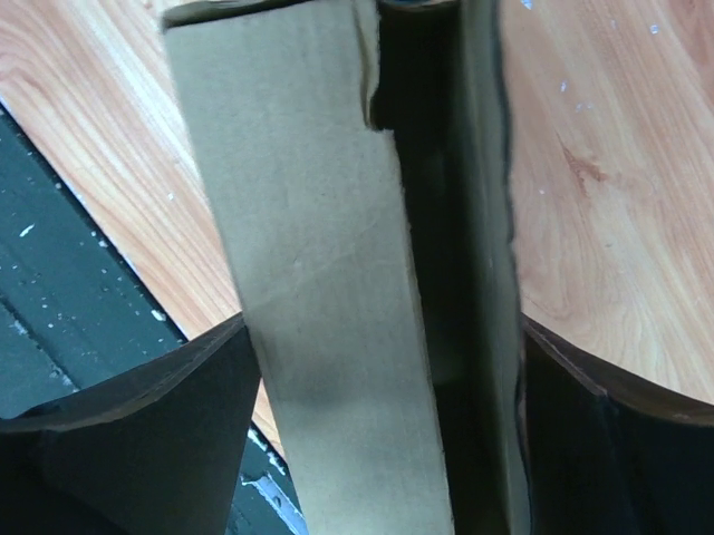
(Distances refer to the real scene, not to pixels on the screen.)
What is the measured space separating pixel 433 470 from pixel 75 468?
0.092 meters

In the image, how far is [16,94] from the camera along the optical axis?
214 mm

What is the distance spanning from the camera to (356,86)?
0.342 ft

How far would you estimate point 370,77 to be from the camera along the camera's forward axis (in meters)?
0.104

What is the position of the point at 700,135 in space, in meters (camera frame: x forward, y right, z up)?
(0.194, 0.146, 0.056)

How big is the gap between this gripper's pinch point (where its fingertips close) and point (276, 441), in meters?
0.141

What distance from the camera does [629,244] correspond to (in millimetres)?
211

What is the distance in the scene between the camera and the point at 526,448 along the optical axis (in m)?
0.118

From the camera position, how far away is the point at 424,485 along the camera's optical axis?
130 millimetres

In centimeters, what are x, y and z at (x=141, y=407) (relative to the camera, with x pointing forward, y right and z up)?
(7.8, -3.4, -2.2)

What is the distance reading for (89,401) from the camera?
8.0 cm

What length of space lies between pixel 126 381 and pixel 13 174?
18.5 cm

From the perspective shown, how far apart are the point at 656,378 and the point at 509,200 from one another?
4.70 inches

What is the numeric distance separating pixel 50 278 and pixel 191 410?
0.184 m

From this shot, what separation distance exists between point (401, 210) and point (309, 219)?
0.022 meters

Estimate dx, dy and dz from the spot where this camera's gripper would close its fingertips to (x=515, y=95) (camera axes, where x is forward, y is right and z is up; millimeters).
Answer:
(47, 65, 89)

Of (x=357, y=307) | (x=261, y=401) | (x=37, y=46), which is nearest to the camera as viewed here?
(x=357, y=307)

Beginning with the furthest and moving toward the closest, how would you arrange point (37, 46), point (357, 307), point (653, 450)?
point (37, 46)
point (357, 307)
point (653, 450)

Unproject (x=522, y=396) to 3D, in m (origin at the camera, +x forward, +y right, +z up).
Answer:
(0.119, 0.042, -0.033)

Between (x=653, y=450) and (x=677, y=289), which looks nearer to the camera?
(x=653, y=450)

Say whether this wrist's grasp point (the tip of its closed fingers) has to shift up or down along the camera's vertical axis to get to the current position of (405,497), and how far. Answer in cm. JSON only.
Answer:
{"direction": "down", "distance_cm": 4.7}

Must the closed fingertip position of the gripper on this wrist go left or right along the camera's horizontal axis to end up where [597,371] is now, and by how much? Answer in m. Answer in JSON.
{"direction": "right", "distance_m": 0.045}

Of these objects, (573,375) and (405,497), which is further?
(405,497)

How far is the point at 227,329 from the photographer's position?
0.410 feet

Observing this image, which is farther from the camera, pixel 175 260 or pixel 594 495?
pixel 175 260

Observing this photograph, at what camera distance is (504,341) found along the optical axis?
136 mm

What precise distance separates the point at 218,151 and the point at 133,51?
13.3 cm
